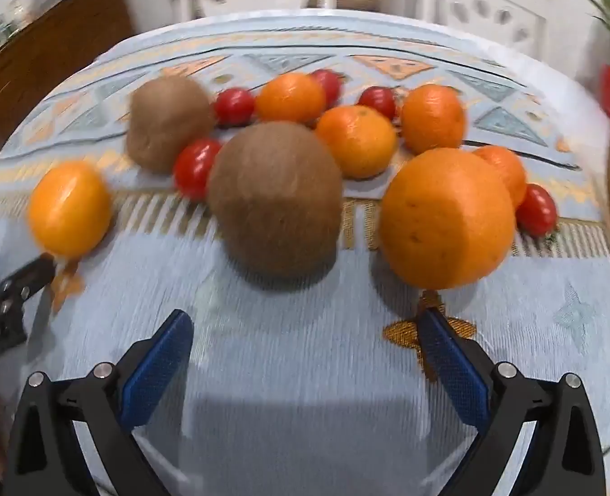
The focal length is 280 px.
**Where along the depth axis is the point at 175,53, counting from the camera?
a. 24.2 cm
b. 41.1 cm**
a

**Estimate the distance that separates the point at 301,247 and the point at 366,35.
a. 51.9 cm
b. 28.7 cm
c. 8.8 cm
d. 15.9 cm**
b

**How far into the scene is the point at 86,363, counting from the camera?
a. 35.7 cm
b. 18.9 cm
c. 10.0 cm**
c

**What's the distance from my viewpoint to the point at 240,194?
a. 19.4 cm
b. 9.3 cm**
b

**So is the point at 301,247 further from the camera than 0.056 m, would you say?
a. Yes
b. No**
a

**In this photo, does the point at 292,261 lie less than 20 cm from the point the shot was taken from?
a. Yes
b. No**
a

